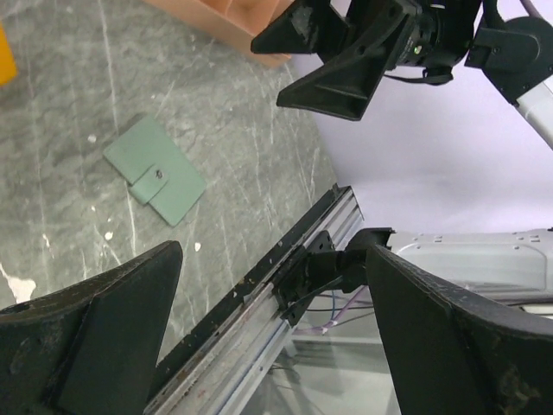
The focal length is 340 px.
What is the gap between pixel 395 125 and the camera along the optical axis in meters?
0.693

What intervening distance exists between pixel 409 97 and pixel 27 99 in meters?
0.615

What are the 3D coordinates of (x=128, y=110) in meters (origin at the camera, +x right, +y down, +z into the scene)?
(-0.158, -0.106, 0.360)

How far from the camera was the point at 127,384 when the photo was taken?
98mm

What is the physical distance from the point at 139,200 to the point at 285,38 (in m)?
0.222

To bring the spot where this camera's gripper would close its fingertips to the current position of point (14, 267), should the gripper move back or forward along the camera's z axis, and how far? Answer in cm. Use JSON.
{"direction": "forward", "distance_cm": 10.5}

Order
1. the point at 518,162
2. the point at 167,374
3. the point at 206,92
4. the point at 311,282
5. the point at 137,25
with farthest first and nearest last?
the point at 518,162
the point at 311,282
the point at 206,92
the point at 137,25
the point at 167,374

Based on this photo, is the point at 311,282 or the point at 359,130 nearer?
the point at 311,282

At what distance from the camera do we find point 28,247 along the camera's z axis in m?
0.264

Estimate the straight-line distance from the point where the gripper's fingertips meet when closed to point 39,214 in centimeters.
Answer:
23.3

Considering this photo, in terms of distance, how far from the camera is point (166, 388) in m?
0.337

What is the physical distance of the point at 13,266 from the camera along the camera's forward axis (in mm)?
255

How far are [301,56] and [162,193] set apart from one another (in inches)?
19.60

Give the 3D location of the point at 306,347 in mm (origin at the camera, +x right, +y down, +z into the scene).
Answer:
(104, 470, 1146)

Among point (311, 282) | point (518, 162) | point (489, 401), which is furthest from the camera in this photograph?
point (518, 162)

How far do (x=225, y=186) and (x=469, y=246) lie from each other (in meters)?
0.318

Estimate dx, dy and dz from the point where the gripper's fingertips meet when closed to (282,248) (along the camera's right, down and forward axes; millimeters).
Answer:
(10, 44, 395)

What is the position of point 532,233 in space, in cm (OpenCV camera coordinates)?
(29.6, 2.8, 38.5)

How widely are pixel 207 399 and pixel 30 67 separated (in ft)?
1.208

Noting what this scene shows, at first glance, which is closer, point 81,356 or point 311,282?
point 81,356

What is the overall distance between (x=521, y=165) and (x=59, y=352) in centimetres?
74.8

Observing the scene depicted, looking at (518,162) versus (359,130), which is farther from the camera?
(359,130)

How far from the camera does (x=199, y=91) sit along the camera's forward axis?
45.3 cm

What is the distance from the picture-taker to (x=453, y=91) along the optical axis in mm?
618

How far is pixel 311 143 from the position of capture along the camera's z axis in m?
0.683

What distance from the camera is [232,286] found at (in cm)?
43.2

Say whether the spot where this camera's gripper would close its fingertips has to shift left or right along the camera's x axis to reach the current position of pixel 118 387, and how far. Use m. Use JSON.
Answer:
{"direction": "left", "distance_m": 0.045}
